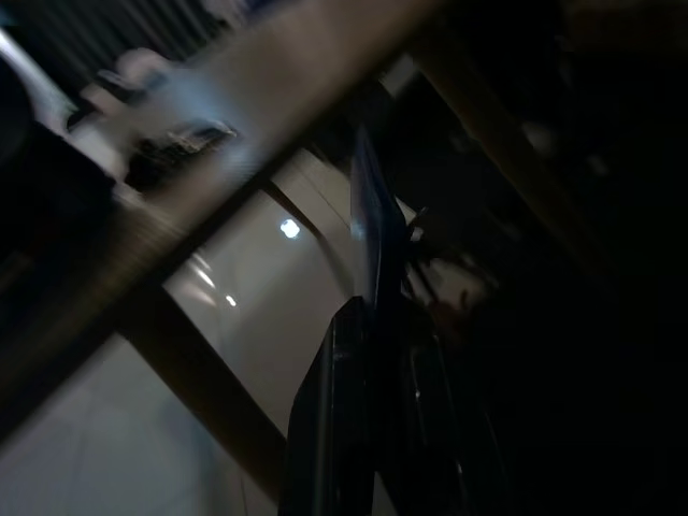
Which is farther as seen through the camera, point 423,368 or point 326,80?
point 326,80

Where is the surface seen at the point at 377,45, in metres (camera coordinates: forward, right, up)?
(0.318, 0.026, 0.160)

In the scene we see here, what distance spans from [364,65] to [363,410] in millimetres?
293

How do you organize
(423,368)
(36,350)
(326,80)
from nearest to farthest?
(423,368)
(36,350)
(326,80)

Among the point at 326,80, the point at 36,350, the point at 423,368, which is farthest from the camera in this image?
the point at 326,80

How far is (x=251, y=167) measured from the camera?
278 millimetres

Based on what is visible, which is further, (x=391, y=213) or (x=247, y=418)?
(x=247, y=418)

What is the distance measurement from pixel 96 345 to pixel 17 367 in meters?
0.037

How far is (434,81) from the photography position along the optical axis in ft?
1.599

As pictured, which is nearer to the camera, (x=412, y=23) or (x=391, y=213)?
(x=391, y=213)

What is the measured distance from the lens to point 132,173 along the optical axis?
13.23 inches

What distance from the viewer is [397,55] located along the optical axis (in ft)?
1.101

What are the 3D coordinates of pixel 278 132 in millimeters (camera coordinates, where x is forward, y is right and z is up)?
(288, -43, 85)

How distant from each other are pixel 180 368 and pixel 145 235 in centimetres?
14.1

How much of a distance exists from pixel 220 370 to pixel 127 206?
16.5 cm

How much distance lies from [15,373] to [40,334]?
0.024m

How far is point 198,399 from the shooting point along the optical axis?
38.1cm

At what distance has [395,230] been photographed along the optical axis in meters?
0.081

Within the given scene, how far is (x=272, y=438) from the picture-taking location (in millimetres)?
435

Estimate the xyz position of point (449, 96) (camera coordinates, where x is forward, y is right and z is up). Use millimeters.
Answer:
(502, 125, 192)

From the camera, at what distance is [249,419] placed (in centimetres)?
41.5

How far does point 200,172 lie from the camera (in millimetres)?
304
